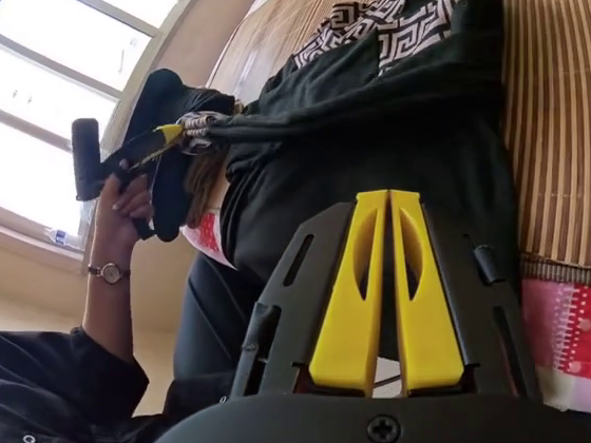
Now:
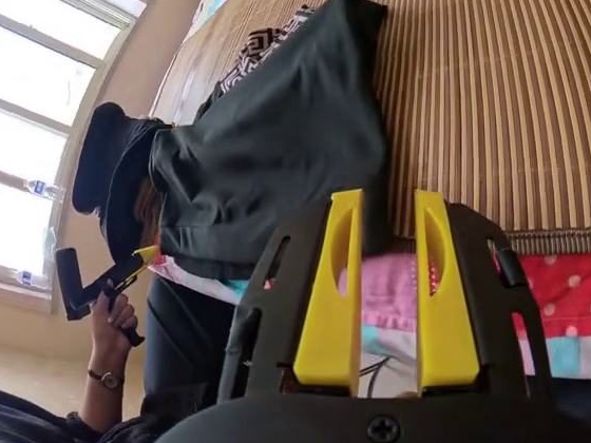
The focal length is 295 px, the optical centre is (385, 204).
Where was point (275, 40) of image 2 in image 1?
[363, 15]
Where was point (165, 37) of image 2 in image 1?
[225, 11]
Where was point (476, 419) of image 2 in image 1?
on the gripper
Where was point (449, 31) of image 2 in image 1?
[586, 28]
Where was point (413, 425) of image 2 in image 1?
on the gripper
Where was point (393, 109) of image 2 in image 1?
[525, 105]
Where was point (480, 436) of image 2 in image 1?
on the gripper
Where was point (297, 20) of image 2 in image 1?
out of view
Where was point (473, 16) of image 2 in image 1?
out of view
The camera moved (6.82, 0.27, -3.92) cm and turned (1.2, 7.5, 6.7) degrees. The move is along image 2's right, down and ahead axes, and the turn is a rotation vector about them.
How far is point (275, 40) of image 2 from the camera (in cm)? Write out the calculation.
Match in image 1: (363, 15)
Lens distortion: too large to triangulate
Estimated depth ≈ 44.9 cm
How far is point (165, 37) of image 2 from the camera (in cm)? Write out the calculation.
Match in image 1: (225, 11)
Lens distortion: too large to triangulate
Estimated depth ≈ 139.6 cm
